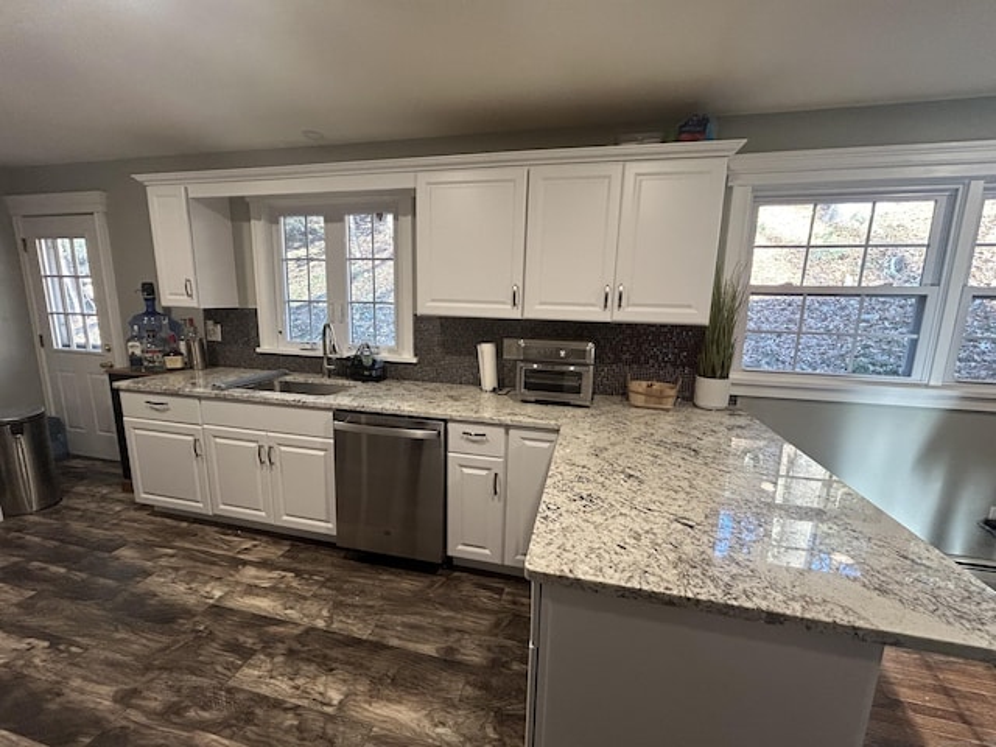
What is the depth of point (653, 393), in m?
2.274
